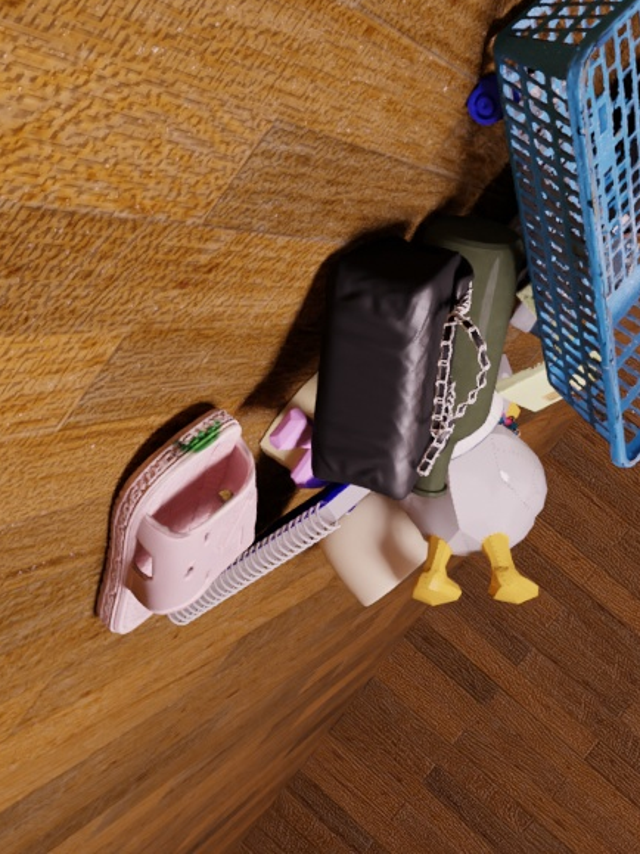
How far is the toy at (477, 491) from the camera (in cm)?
129.5
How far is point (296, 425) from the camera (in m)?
0.95
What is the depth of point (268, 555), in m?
1.06
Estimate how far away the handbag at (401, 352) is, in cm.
87.5
